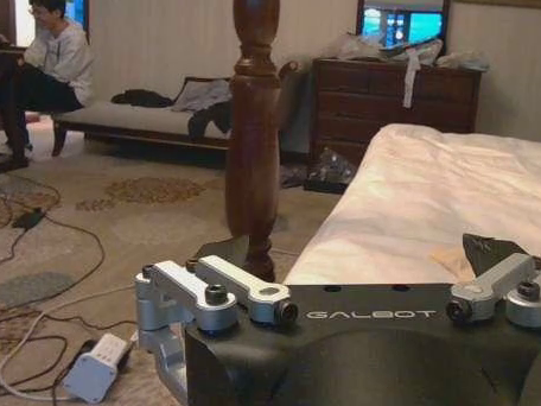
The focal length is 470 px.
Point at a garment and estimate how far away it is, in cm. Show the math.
Position in the image: (64, 56)
Edges: (54, 78), (85, 37)
Apparent size = √((85 − 54)² + (78 − 37)²) = 51 px
Actual size ≈ 35.9 cm
Depth = focal length × actual size / apparent size = 470 × 35.9 / 51 = 330.8 cm
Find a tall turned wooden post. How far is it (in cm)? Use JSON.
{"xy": [252, 181], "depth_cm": 82.1}
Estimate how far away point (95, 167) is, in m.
3.31
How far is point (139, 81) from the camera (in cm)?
416.7
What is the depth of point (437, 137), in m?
1.73
